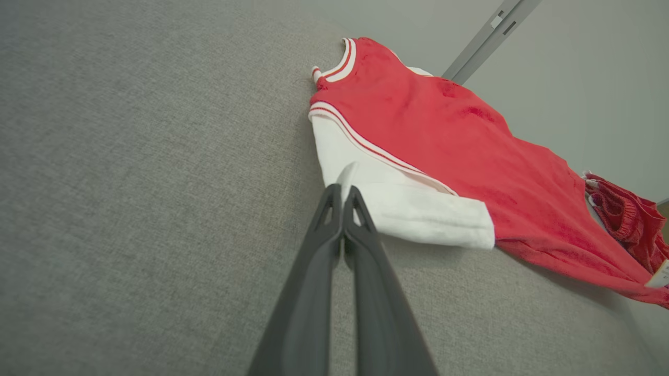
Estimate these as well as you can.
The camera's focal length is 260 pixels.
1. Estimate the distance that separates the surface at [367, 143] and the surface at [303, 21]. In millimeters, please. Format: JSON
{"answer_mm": 199}
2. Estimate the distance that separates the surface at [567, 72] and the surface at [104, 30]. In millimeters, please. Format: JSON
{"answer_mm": 844}
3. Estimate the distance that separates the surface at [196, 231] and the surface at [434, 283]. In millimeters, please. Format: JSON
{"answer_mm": 137}
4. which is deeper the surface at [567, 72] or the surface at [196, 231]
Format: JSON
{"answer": "surface at [567, 72]"}
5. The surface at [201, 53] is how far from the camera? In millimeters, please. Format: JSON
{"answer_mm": 179}
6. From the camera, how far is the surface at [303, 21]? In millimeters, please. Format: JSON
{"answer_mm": 292}
